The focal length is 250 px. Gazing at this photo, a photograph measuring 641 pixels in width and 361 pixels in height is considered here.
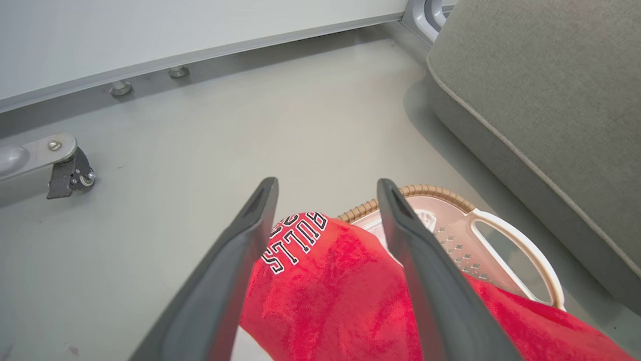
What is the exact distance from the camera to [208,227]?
35.1 cm

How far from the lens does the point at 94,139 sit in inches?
15.64

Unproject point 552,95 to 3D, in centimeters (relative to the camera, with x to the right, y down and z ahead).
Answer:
(28.1, -9.4, 29.0)

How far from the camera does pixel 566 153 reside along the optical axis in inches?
11.85

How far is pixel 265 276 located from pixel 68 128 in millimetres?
478

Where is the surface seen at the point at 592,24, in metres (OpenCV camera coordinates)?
(0.285, -0.155, 0.240)

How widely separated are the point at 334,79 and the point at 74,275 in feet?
1.81

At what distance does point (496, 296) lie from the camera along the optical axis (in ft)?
0.71

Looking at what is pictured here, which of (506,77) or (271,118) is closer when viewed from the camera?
(506,77)

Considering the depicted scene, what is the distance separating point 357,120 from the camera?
1.644 ft

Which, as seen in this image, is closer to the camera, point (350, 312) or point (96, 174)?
point (350, 312)

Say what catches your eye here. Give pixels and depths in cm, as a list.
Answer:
- lettered garment (320, 281): 19.1 cm

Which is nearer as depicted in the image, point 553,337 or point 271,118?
point 553,337

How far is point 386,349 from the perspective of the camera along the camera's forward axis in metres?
0.19

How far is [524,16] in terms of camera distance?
11.22 inches

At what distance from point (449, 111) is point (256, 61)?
422 millimetres

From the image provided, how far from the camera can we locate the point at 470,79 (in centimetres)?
36.7

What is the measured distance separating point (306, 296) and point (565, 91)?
365mm
